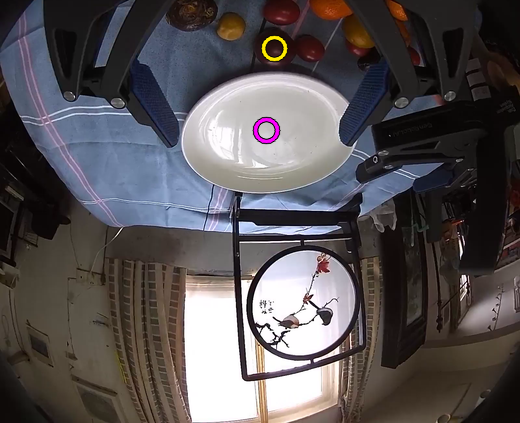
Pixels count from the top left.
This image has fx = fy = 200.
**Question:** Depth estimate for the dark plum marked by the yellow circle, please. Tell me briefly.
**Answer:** It's roughly 146 millimetres from the lens.

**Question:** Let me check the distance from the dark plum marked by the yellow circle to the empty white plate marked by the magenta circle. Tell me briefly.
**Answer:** The distance is about 144 millimetres.

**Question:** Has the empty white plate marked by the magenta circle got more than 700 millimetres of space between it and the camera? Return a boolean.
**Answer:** False

